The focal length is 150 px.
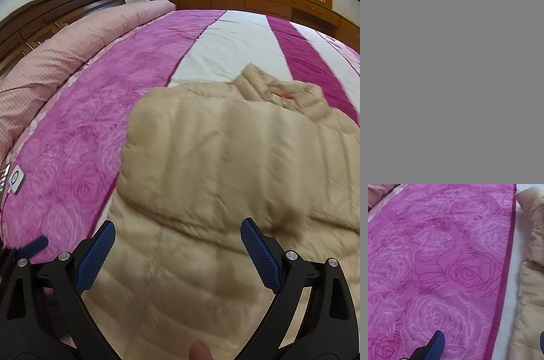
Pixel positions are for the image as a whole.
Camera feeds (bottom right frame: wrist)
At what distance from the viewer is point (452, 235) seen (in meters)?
0.254

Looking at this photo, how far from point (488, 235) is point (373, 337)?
235 millimetres

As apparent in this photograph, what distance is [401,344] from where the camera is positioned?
0.157 meters

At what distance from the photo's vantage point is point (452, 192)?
0.355m

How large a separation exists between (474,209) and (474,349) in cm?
26.3

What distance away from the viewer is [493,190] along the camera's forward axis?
329 millimetres

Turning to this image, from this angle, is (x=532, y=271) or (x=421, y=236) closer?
(x=532, y=271)

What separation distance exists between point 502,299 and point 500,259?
0.063 meters

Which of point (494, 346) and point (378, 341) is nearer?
point (494, 346)

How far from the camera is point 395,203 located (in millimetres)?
412

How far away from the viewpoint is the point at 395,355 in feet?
0.487

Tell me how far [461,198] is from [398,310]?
280mm

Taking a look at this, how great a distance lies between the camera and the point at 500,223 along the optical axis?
24.9 cm

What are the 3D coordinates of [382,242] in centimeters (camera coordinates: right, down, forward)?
(-16.9, -7.1, 29.7)

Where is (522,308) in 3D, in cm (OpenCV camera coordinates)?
(6.9, 3.8, 13.6)

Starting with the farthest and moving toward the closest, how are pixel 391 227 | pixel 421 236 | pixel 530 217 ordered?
pixel 391 227 → pixel 421 236 → pixel 530 217

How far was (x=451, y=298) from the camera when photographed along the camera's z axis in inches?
7.04

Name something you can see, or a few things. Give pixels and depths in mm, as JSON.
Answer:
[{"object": "magenta rose-patterned bedspread", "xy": [427, 254], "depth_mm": 239}]
